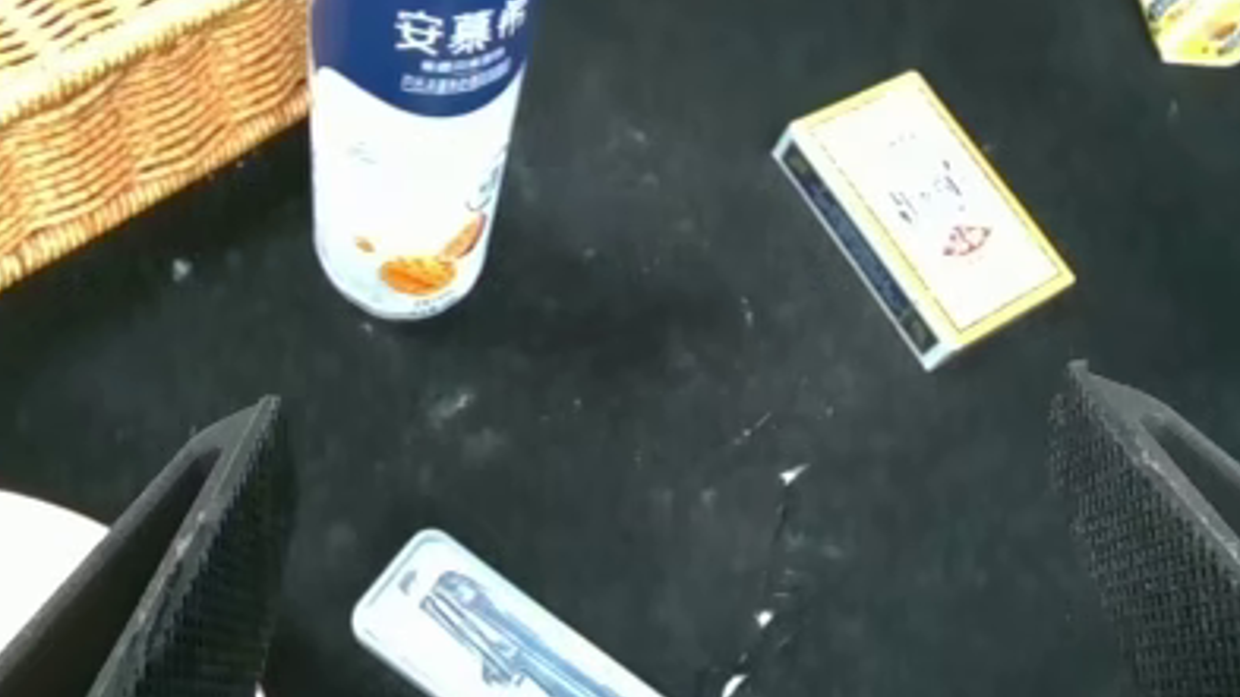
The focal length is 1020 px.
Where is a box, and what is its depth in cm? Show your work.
Location: (941, 241)
Edges: (842, 101), (1003, 327)
Span in the image = sqrt((1003 - 842)^2 + (327 - 101)^2) = 277 px
Physical span: about 9.8 cm
Distance = focal length * physical span / span in the image = 1020 * 9.8 / 277 = 36.1 cm
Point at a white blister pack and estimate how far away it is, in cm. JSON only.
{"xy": [452, 626], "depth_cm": 27.1}
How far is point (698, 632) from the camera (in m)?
0.296
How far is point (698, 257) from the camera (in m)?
0.343
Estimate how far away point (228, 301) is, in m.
0.301
